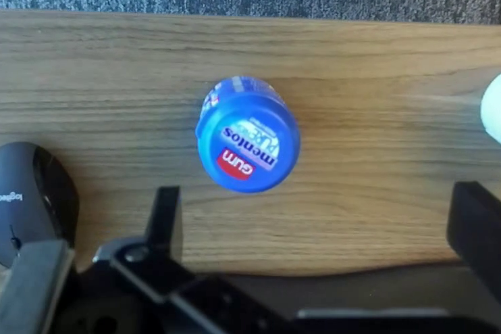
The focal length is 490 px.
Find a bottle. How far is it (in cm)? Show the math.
Pixel: (248, 136)
Opposite edges: (202, 162), (287, 109)
Size in the image = √((287 - 202)² + (162 - 109)²) = 100 px
Physical size ≈ 5.3 cm
Distance from the camera = focal length · physical size / size in the image = 490 · 5.3 / 100 = 26.0 cm
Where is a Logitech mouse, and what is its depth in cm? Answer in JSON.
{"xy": [26, 187], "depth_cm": 33.7}
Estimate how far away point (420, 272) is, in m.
0.38
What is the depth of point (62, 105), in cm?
35.6
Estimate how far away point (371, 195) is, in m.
0.37
